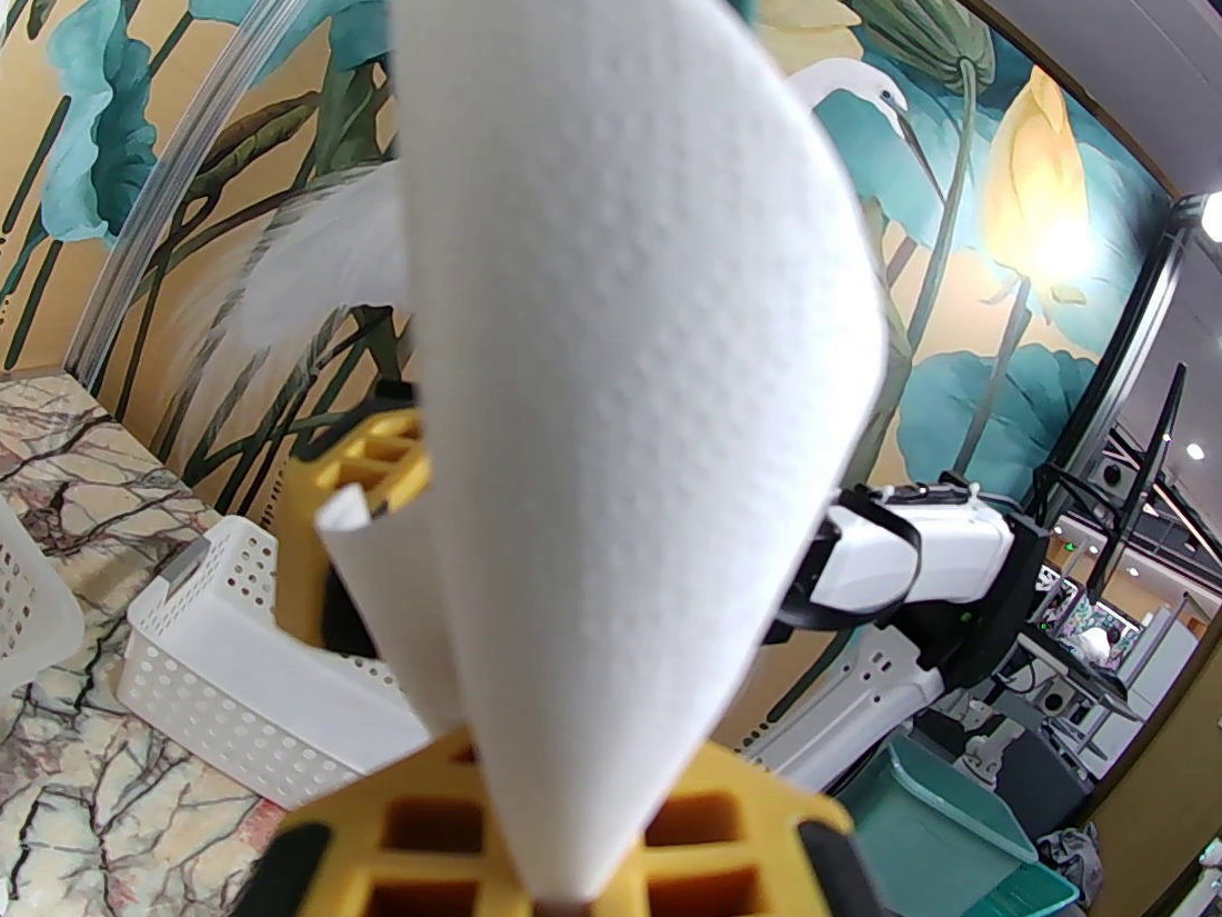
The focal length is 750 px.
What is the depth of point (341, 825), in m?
0.06
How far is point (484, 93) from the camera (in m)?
0.05
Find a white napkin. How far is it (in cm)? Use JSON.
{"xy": [651, 358], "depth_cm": 4.7}
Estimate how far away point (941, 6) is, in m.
0.67
